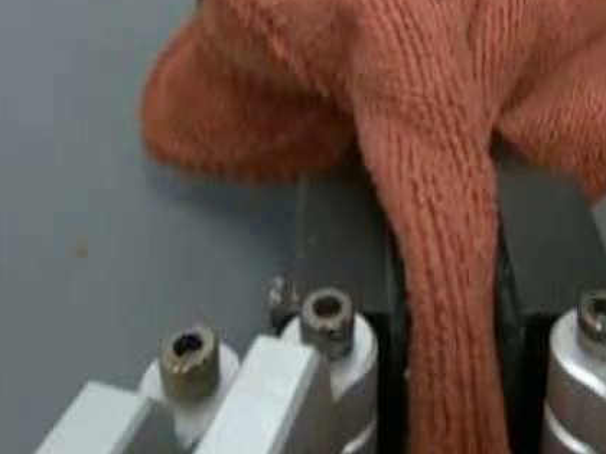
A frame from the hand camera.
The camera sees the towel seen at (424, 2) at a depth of 0.110 m.
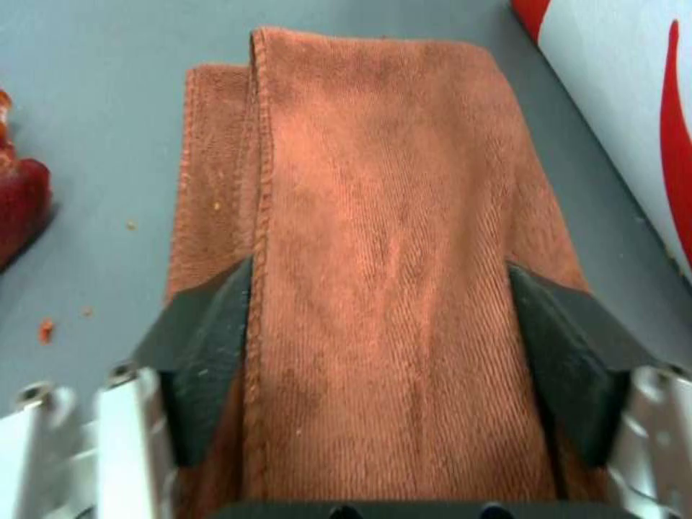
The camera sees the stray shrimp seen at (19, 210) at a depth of 0.123 m.
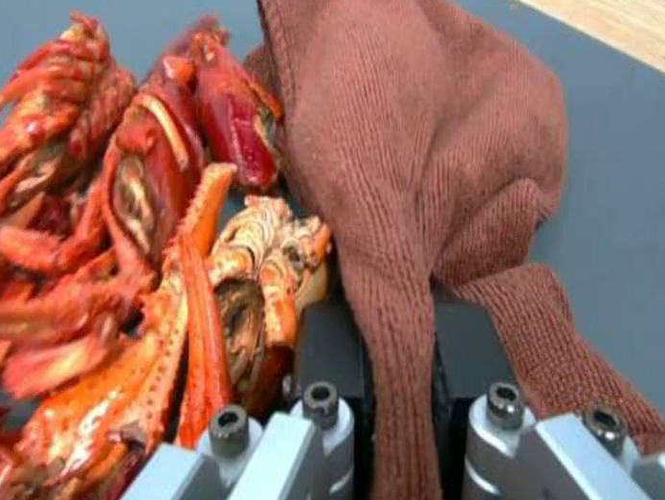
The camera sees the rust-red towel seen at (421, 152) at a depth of 0.128 m.
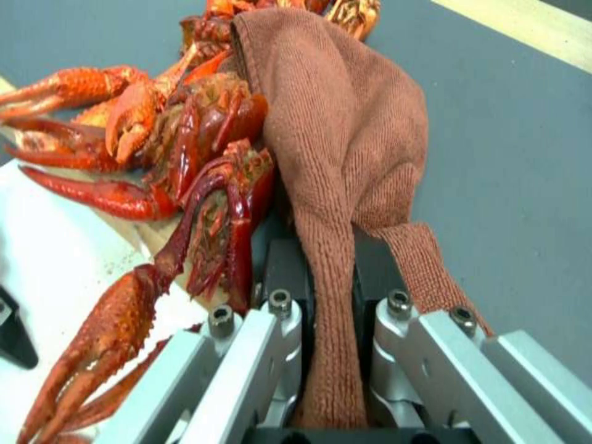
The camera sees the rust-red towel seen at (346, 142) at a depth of 0.130 m.
